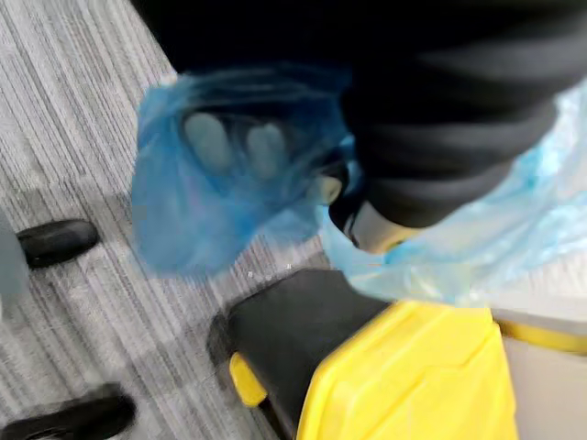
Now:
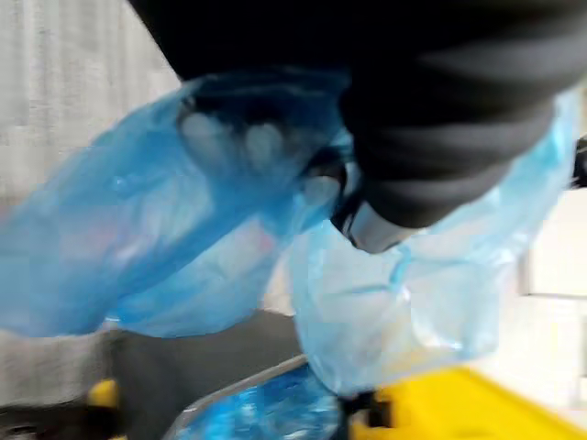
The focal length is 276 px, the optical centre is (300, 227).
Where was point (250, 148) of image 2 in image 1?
moved
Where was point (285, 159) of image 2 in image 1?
moved
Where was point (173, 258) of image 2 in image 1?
moved
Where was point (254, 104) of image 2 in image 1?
on the gripper
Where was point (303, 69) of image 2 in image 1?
on the gripper
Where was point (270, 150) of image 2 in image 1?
moved
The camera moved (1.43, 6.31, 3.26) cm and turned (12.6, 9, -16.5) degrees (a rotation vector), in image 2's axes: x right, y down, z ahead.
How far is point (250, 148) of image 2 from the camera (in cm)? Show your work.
In image 1: it moved, so can't triangulate
Depth ≈ 9.2 cm
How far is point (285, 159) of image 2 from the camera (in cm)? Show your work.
In image 1: it moved, so can't triangulate
Depth ≈ 9.2 cm
